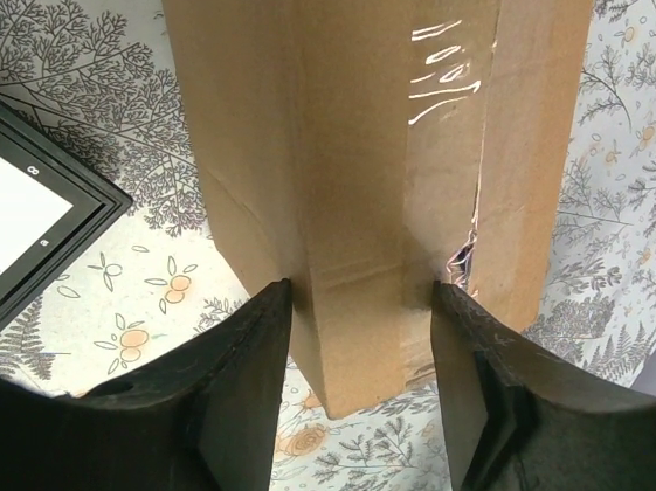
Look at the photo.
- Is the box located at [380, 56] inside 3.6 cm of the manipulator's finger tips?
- Nope
